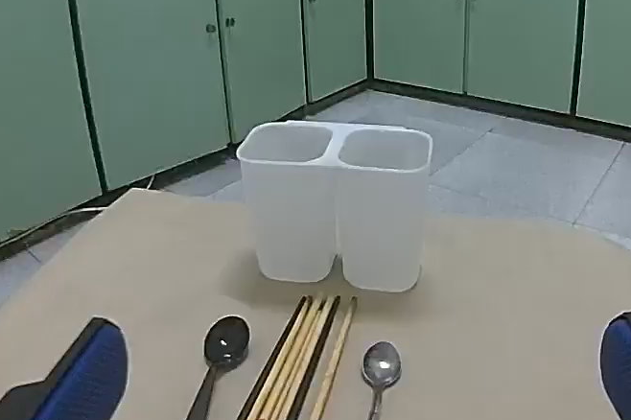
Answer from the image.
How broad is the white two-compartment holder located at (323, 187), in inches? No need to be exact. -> roughly 6 inches
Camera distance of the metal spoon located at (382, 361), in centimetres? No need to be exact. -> Somewhere near 41 centimetres.
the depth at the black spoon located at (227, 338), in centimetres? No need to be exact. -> It's 42 centimetres away.
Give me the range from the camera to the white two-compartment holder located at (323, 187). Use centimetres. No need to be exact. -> Approximately 45 centimetres.
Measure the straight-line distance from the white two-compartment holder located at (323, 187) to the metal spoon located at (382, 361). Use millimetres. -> It's about 139 millimetres.
